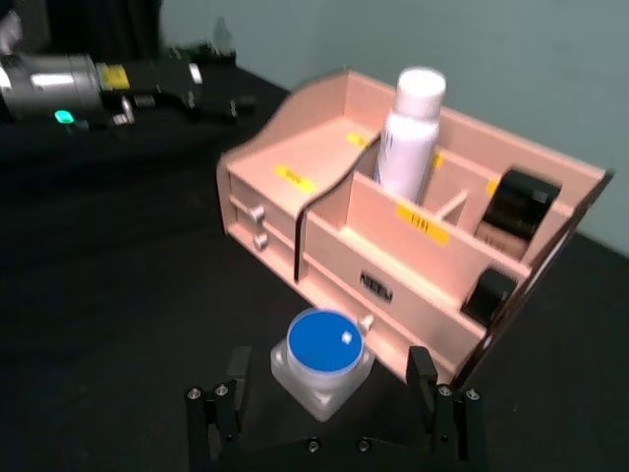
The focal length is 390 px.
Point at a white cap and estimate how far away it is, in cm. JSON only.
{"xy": [420, 84], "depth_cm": 27.7}
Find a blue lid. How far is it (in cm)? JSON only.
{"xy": [324, 339], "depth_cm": 27.2}
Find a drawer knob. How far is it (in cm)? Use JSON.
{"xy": [260, 241], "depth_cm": 38.4}
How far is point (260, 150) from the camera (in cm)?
39.6
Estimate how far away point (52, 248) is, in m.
0.393
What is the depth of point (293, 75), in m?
0.707
